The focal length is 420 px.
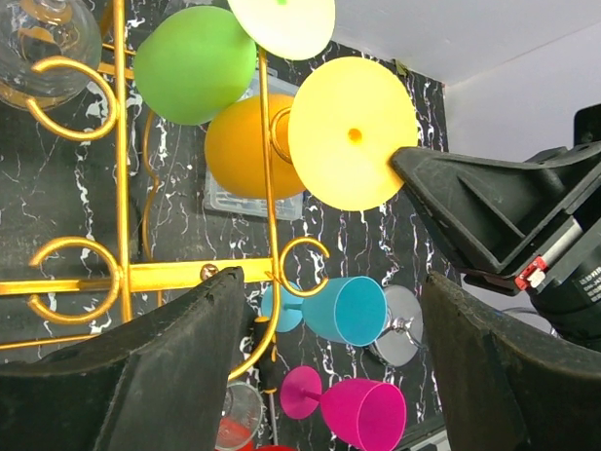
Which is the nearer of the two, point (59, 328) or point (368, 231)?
point (59, 328)

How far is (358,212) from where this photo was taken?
736 millimetres

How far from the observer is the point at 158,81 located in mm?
319

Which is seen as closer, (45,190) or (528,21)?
(45,190)

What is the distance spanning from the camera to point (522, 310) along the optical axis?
0.807 meters

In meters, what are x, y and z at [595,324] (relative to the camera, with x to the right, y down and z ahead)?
(0.169, 0.057, 0.225)

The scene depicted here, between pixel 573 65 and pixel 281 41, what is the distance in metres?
0.758

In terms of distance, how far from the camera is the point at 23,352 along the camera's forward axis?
0.441m

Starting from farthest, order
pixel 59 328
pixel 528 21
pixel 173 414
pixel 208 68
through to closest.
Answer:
pixel 528 21 → pixel 59 328 → pixel 208 68 → pixel 173 414

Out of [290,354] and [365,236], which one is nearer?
[290,354]

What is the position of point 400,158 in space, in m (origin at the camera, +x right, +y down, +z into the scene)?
(0.053, -0.035, 0.216)

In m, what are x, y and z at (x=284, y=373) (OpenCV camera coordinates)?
(-0.021, 0.214, 0.612)

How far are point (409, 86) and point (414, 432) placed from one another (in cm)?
68.3

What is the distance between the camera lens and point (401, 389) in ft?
2.461

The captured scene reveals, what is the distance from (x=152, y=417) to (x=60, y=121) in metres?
0.491

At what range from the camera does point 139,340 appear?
3.38 inches

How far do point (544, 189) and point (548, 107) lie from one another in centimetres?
68.7

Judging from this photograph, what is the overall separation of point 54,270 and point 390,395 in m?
0.408

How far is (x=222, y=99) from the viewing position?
1.041 ft

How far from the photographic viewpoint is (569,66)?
74.7 cm

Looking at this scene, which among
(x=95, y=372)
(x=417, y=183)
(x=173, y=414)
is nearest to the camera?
(x=95, y=372)

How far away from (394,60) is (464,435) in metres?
0.856

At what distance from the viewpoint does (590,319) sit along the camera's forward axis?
0.225m
